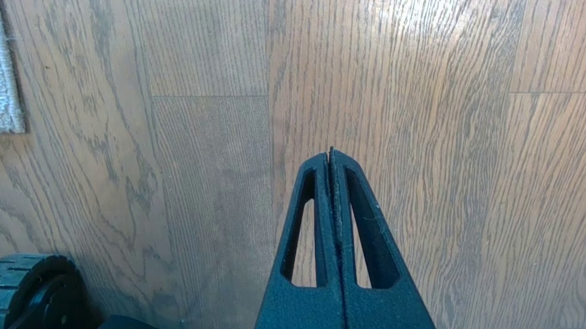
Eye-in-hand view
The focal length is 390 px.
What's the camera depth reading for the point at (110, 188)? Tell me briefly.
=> It's roughly 17.8 inches from the lens.
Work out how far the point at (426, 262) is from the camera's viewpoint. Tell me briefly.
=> It's 18.4 inches away.
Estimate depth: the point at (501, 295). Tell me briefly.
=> Maybe 19.0 inches.
